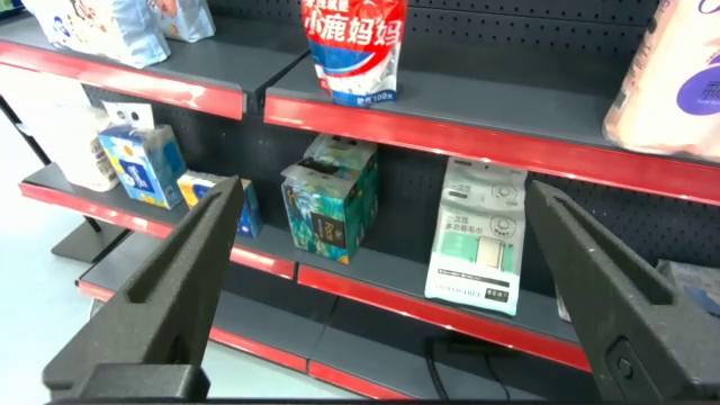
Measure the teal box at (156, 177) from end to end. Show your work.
Physical span ≈ 19.2 cm
Opposite edges: (132, 127), (171, 207)
Span in pixels = √((171 − 132)² + (207 − 127)²) = 89 px
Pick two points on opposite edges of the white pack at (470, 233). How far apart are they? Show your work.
Physical span ≈ 16.3 cm
Opposite edges: (436, 227), (522, 243)
Span in pixels = √((522 − 436)² + (243 − 227)²) = 87 px
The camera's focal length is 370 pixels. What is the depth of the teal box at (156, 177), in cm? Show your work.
Depth = focal length × physical span / span in pixels = 370 × 19.2 / 89 = 79.8 cm
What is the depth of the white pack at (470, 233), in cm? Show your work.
Depth = focal length × physical span / span in pixels = 370 × 16.3 / 87 = 69.3 cm
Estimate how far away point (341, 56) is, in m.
0.46
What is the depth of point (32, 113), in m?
0.88
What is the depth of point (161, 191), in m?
0.83
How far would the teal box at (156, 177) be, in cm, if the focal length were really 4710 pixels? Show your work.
Depth = focal length × physical span / span in pixels = 4710 × 19.2 / 89 = 1016.1 cm
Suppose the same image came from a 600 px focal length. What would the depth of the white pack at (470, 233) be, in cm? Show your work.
Depth = focal length × physical span / span in pixels = 600 × 16.3 / 87 = 112.4 cm
